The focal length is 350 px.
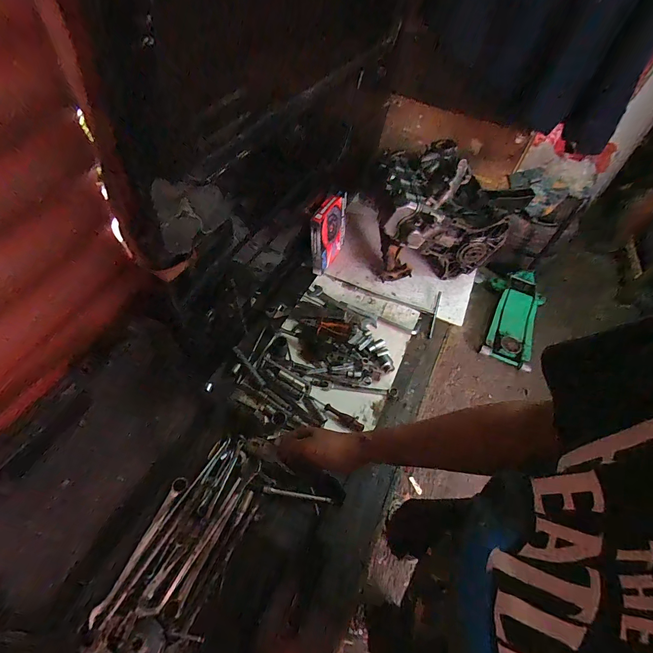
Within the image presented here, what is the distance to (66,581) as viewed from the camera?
567mm

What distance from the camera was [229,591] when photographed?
2.080ft

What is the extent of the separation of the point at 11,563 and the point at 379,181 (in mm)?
1144

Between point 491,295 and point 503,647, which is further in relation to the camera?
point 491,295

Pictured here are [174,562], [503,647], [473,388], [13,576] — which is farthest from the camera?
[473,388]

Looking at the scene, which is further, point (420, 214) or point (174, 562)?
point (420, 214)

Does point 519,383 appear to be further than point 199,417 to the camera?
Yes

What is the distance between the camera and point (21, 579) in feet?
1.749

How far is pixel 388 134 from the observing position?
4.667 feet

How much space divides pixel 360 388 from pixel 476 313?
50.84 inches

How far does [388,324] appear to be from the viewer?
3.537ft

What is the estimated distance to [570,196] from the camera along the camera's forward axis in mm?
1989

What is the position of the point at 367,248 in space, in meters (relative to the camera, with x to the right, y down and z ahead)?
(0.150, -0.285, 1.272)

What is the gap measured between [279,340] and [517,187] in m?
0.953

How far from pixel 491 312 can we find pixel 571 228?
777mm

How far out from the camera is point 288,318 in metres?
1.034

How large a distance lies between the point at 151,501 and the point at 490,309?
6.118ft

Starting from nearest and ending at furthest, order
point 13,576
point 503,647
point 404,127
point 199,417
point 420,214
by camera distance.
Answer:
point 503,647 < point 13,576 < point 199,417 < point 420,214 < point 404,127

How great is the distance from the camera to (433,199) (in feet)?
3.391

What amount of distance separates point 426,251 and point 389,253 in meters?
0.121

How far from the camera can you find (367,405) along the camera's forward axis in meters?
0.909

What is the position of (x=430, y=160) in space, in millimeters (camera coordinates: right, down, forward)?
(328, -522, 1098)

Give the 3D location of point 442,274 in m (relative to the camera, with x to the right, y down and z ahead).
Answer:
(0.403, -0.181, 1.215)
